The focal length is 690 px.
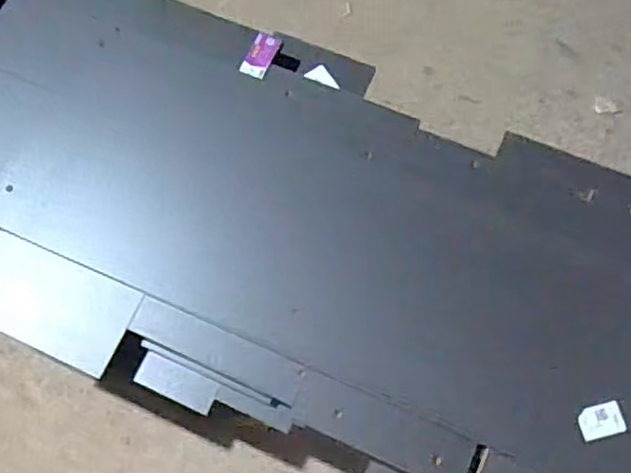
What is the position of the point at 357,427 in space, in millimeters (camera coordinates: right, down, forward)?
(61, 280, 1009)

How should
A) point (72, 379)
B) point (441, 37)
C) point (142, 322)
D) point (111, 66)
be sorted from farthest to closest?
1. point (441, 37)
2. point (72, 379)
3. point (111, 66)
4. point (142, 322)

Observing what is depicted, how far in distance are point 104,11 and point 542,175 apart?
2.619 feet

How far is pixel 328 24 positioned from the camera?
5.183 feet

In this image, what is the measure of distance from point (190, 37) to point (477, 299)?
654 mm

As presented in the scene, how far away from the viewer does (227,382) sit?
106.6 centimetres

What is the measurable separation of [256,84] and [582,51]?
0.819m

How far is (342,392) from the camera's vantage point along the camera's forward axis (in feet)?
3.325

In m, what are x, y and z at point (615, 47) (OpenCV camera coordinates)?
(0.664, -0.419, 1.535)

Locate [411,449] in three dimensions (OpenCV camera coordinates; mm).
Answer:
(139, 309, 1000)

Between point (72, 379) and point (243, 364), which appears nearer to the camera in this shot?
point (243, 364)

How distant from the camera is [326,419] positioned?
3.337 feet

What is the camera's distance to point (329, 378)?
3.358 ft

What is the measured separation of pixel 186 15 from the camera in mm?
1192

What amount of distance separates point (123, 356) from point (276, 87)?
0.512m

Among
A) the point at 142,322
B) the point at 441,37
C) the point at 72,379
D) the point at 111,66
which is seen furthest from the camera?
the point at 441,37

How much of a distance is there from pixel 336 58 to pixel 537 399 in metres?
0.669

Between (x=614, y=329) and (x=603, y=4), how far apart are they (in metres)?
0.847

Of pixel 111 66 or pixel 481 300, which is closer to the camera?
pixel 481 300

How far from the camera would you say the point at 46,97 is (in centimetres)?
115.9

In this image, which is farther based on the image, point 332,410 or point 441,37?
point 441,37

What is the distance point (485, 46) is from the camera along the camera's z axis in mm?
1595

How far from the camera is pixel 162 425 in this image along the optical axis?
1.305 m
